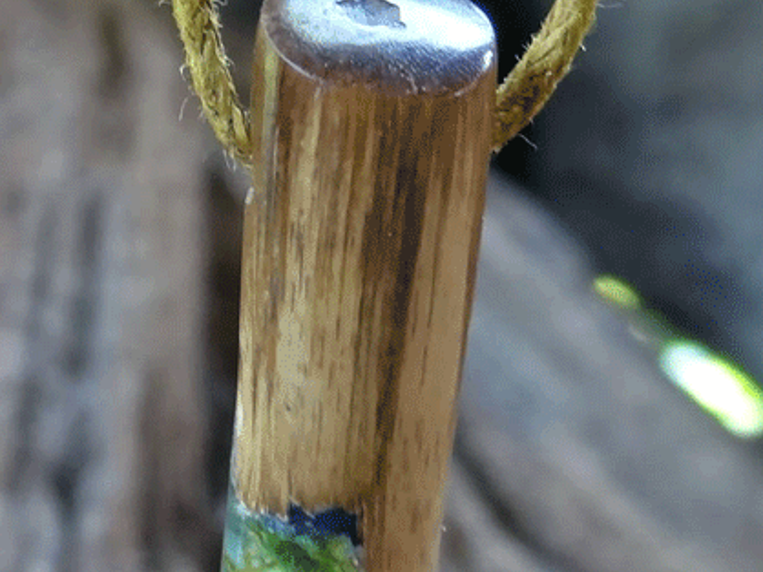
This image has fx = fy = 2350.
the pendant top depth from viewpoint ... 0.10 m
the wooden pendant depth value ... 0.11 m
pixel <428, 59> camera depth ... 0.10 m
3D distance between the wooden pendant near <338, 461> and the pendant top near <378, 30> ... 0.02 m
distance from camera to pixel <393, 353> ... 0.11 m
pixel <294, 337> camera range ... 0.11 m
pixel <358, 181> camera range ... 0.10 m
